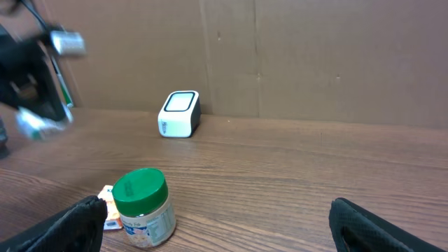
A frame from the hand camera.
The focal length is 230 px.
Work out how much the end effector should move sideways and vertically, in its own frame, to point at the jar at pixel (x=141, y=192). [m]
0.10 m left, 0.11 m down
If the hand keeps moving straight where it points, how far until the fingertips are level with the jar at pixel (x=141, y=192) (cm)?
14 cm
